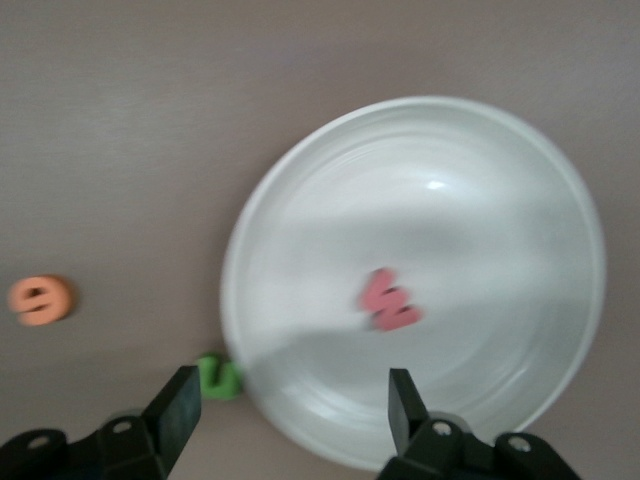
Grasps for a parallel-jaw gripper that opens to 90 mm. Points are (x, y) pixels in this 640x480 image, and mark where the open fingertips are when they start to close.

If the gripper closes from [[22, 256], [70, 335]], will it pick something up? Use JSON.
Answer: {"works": true}

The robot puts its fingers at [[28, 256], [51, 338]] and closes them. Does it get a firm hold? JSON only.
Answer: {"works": true}

